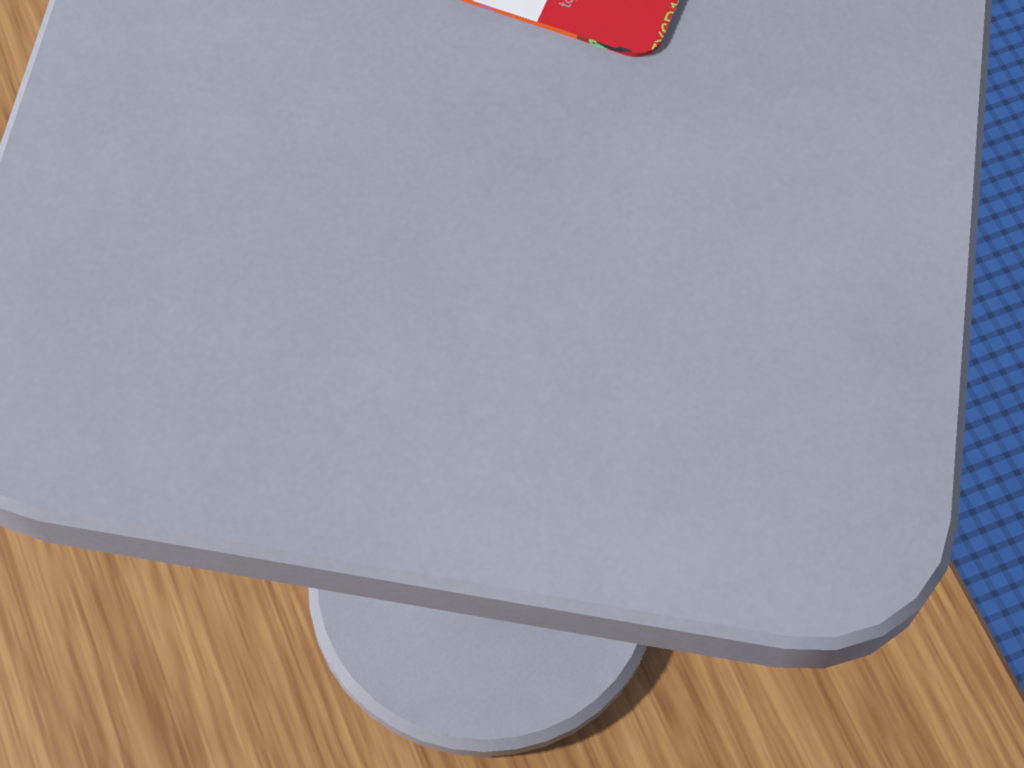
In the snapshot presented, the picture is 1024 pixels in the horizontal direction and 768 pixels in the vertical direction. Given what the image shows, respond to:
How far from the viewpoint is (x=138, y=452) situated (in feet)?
0.625

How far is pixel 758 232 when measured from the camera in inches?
8.06

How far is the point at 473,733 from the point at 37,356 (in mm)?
210

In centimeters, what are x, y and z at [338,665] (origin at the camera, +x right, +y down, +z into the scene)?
(-3.6, 5.9, 39.3)

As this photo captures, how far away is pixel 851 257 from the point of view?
0.204 meters

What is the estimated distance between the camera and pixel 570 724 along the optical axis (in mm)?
390

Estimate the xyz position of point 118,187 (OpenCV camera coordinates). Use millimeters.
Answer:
(-43, -21, 204)

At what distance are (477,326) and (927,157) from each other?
0.055m

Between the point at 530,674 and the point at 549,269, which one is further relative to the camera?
the point at 530,674

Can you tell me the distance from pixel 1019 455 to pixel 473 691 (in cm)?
93.4

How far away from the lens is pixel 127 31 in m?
0.213

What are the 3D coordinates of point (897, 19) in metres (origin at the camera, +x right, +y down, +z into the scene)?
(0.045, -0.042, 0.218)

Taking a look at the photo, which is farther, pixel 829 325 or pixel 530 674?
pixel 530 674

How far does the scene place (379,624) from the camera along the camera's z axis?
15.60 inches

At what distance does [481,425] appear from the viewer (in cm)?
19.3

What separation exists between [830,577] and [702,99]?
0.058 m

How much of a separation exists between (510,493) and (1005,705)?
244mm

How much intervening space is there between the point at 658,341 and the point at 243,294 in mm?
44

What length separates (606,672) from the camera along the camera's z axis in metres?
0.394

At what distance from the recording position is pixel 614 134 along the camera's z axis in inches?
8.25

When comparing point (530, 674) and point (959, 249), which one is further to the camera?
point (530, 674)
